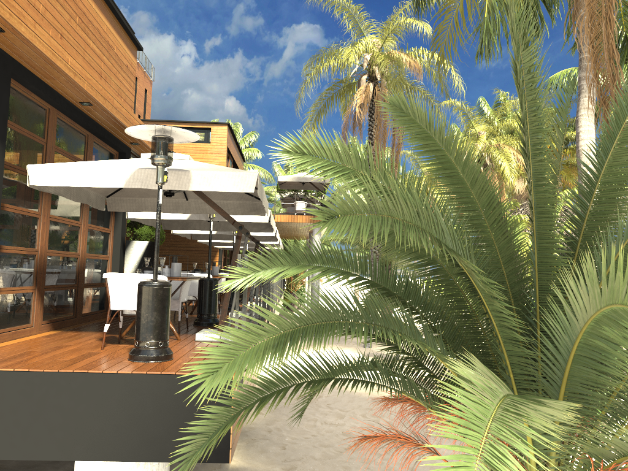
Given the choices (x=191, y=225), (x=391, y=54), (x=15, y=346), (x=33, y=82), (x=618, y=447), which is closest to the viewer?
(x=618, y=447)

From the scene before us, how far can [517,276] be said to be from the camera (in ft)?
15.2

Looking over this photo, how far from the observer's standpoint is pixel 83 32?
743 cm

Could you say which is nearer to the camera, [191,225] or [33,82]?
[33,82]

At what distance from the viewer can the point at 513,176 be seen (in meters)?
19.1

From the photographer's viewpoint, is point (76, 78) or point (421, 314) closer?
point (421, 314)

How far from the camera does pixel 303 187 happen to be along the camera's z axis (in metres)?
26.9

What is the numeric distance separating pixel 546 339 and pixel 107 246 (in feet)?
24.5

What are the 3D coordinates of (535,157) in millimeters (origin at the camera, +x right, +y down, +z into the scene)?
(1397, -423, 3427)

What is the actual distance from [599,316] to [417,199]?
115 cm

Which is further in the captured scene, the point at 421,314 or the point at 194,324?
the point at 194,324

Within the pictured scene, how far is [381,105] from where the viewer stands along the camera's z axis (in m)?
5.20

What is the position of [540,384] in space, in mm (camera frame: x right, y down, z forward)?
(1538, 1080, 3690)

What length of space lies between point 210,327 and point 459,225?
4840 mm

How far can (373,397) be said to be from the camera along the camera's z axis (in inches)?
462

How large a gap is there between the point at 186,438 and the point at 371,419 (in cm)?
697

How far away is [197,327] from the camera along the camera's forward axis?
26.1 ft

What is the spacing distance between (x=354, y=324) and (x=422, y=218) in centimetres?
81

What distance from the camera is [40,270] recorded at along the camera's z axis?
6.68m

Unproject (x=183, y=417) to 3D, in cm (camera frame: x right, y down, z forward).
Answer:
(-106, 157, 441)

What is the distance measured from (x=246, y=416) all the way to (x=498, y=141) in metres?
19.3

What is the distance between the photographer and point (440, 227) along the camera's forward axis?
11.0 feet

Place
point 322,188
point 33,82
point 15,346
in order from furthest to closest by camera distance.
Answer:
point 322,188 → point 33,82 → point 15,346
